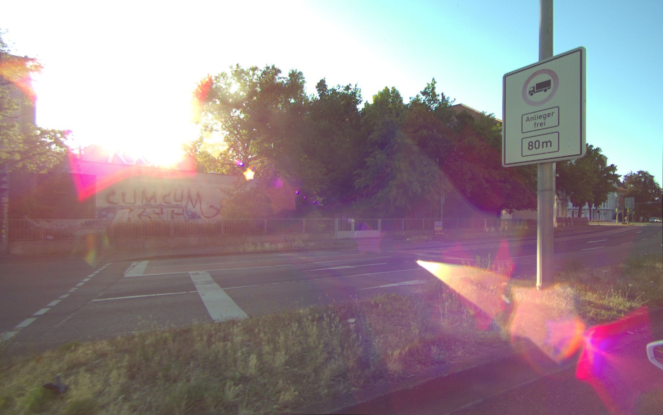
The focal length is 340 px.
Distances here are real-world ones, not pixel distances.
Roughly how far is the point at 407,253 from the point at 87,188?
22.6 m

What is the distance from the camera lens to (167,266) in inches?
419

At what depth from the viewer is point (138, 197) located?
83.6 feet

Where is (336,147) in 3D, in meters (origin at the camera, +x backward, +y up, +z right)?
(-34.24, 6.00, 0.30)

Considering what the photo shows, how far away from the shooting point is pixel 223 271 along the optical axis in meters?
9.70

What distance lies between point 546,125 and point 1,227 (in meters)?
18.6

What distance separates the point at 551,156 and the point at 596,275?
2956mm

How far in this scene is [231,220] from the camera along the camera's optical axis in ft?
62.6

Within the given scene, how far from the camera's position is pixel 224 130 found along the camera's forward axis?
47968 millimetres

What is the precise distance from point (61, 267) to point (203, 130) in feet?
131

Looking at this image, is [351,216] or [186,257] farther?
[351,216]

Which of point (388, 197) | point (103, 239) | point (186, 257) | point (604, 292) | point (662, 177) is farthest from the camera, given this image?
point (388, 197)

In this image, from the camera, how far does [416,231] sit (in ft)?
88.2

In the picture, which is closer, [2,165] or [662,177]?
[662,177]

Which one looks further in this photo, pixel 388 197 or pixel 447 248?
pixel 388 197

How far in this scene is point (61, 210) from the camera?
2591 cm

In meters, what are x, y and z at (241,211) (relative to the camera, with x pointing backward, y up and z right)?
(-19.53, -0.08, -5.34)

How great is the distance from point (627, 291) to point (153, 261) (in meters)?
13.0

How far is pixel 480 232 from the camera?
83.7 ft

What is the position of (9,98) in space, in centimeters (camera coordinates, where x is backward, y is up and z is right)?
(-1549, 487, -1477)

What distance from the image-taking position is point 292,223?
2082cm

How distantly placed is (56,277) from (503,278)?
420 inches

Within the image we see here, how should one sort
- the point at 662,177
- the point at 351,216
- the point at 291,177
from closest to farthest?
the point at 662,177 → the point at 291,177 → the point at 351,216
